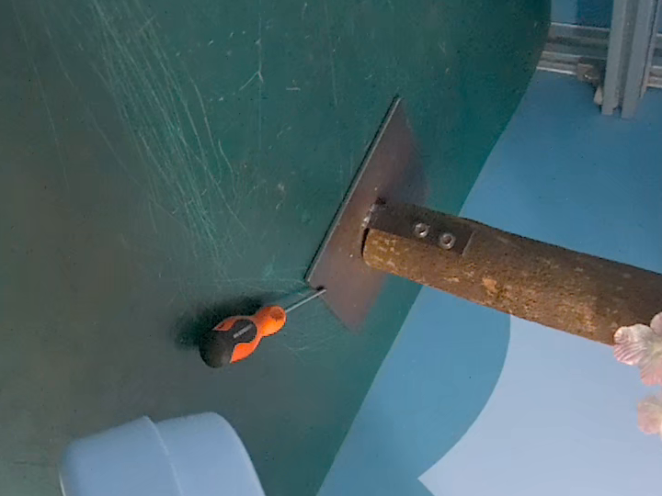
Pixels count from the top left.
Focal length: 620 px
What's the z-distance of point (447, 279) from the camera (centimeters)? ~50.4 cm
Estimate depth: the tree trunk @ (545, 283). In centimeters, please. ~47.0 cm
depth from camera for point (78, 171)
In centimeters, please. ~26.3 cm
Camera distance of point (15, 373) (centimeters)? ~25.9 cm
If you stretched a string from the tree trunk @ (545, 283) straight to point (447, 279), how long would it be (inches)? ~2.5 in
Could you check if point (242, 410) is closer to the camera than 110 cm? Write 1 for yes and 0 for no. 1
